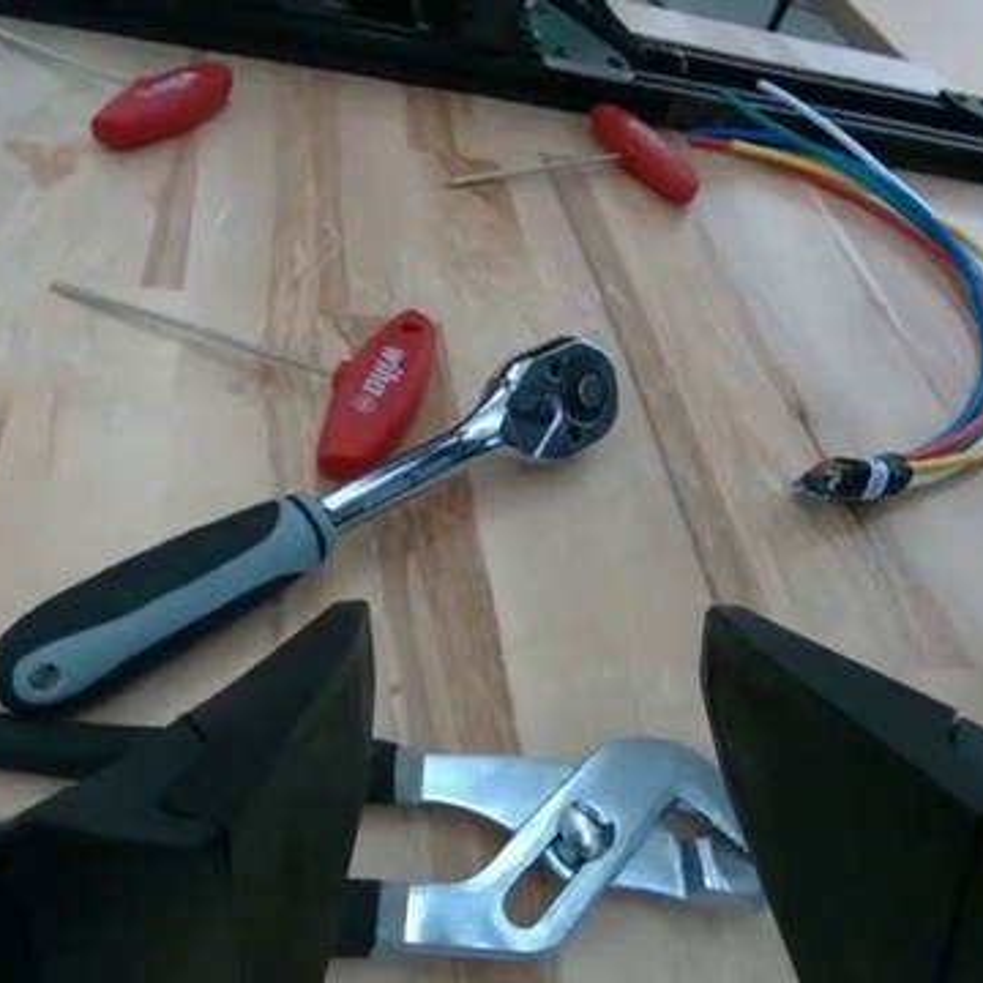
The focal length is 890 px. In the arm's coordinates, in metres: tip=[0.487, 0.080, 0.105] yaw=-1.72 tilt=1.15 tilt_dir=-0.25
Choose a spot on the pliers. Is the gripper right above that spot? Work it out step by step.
Pliers: pixel (574, 839)
Spot straight below the gripper: (412, 927)
Error right in the image ≈ 0.035 m
Error up in the image ≈ 0.019 m
Image right, in the arm's axes = (cos(yaw), sin(yaw)) = (cos(-1.72), sin(-1.72)) = (-0.149, -0.989)
Image up, in the arm's axes = (-sin(yaw), cos(yaw)) = (0.989, -0.149)
Move = error right × image right + error up × image up = 0.035 × (-0.149, -0.989) + 0.019 × (0.989, -0.149) = (0.014, -0.037) m
Goal = tip + move = (0.487, 0.080) + (0.014, -0.037) = (0.501, 0.043) m
Distance to move = √(0.014² + (-0.037)²) = 0.040 m
Lined up (within 0.02 m)? 0.040 ≥ 0.02, so no
